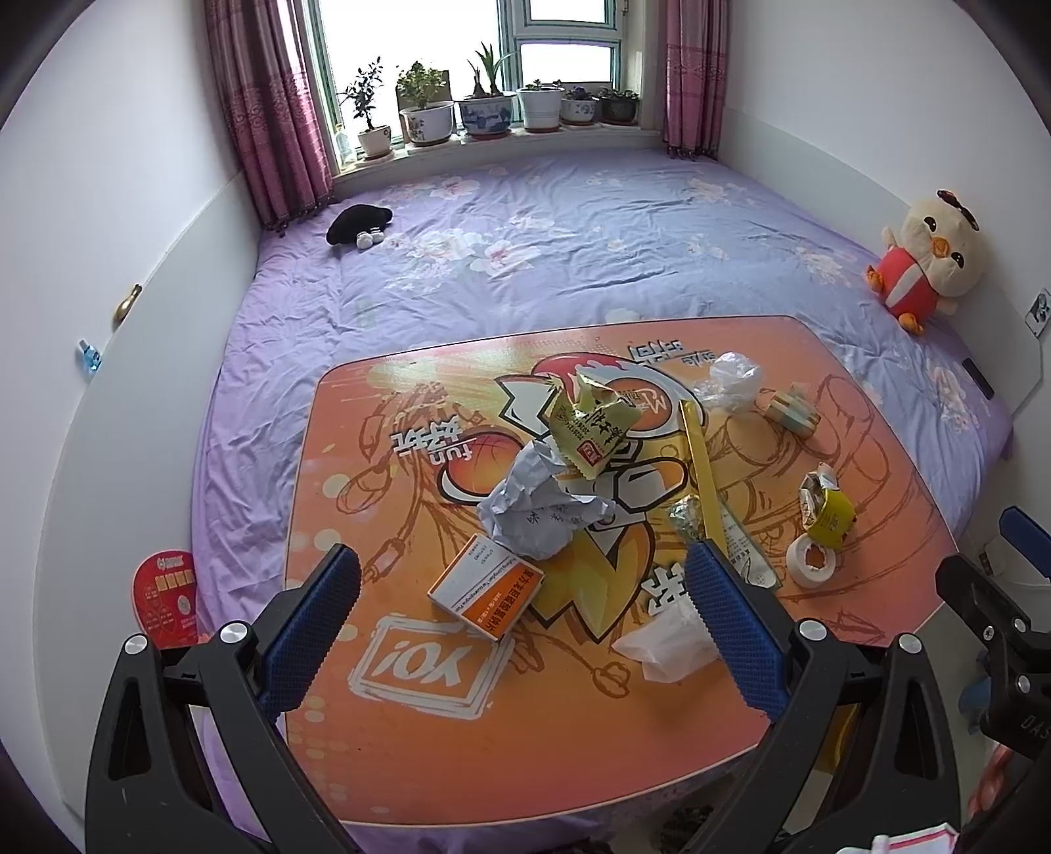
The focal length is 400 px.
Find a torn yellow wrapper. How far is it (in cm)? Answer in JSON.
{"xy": [589, 428], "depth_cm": 26.4}
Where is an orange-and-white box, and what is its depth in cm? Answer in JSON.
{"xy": [487, 585], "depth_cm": 21.7}
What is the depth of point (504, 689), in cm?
19.2
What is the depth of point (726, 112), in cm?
131.1
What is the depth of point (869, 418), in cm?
31.1
